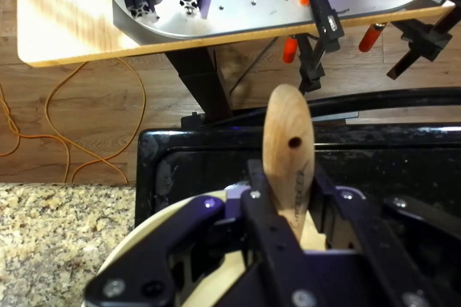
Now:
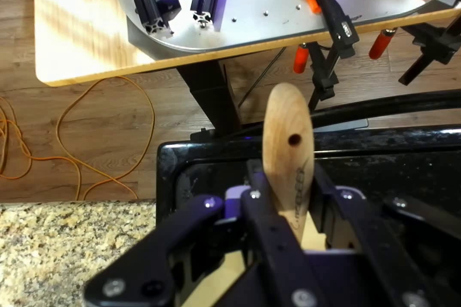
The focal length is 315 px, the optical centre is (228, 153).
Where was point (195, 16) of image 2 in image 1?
[181, 2]
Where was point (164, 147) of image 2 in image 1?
[146, 134]
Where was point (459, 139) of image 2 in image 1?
[436, 137]
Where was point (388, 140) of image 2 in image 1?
[366, 136]
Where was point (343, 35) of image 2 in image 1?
[328, 29]
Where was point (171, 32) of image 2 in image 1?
[157, 17]
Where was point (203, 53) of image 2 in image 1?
[188, 40]
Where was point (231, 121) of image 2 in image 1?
[221, 108]
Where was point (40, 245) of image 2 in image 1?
[21, 225]
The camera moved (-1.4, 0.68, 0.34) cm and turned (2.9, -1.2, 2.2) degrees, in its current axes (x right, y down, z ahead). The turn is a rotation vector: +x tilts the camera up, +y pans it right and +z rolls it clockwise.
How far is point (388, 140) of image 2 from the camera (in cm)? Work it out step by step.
Same point in image 1: (366, 136)
Lens distortion: small
Without the rotation = (366, 136) rotated by (-2.9, 1.2, -2.2) degrees = (373, 146)
Shift in x = 373 − 388 = -15 px
Pixels from centre = 373 − 228 = 145 px
Depth = (focal length × move right − pixels from centre × move ahead) / shift = (315 × (-1.4) − 145 × 0.34) / (-15) = (-441 − 49.3) / (-15) = -490.3 / (-15) = 32.7 cm
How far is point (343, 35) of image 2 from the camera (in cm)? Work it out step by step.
Same point in image 1: (328, 29)
Lens distortion: small
Without the rotation = (328, 29) rotated by (-2.9, 1.2, -2.2) degrees = (329, 43)
Shift in x = 329 − 343 = -14 px
Pixels from centre = 329 − 228 = 101 px
Depth = (focal length × move right − pixels from centre × move ahead) / shift = (315 × (-1.4) − 101 × 0.34) / (-14) = (-441 − 34.34) / (-14) = -475.34 / (-14) = 34.0 cm
